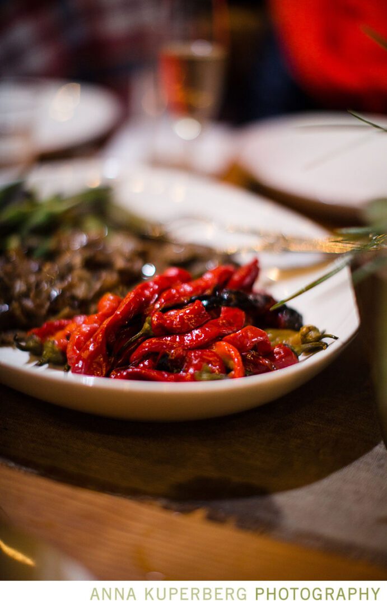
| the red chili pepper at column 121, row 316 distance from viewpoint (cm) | 40.5 |
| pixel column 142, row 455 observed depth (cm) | 37.6 |
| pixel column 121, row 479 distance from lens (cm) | 36.2 |
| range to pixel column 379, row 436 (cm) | 38.8 |
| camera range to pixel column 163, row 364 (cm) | 39.0 |
